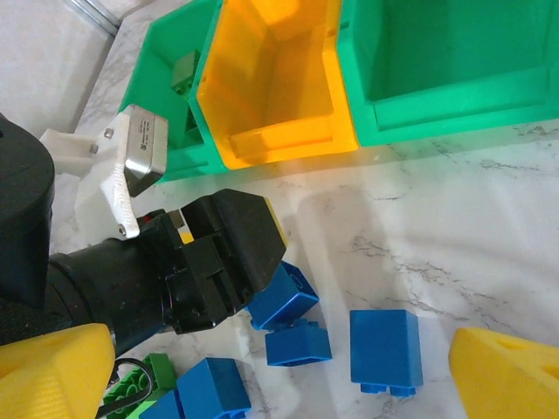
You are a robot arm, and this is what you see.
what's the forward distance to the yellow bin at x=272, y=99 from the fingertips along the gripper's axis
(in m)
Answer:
0.286 m.
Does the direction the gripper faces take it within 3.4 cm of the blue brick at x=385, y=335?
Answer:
No.
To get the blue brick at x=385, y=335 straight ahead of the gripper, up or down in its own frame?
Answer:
Down.
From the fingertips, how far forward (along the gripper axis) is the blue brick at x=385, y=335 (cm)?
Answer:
7.0 cm.
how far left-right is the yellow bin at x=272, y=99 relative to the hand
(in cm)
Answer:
Left 1.0 cm.
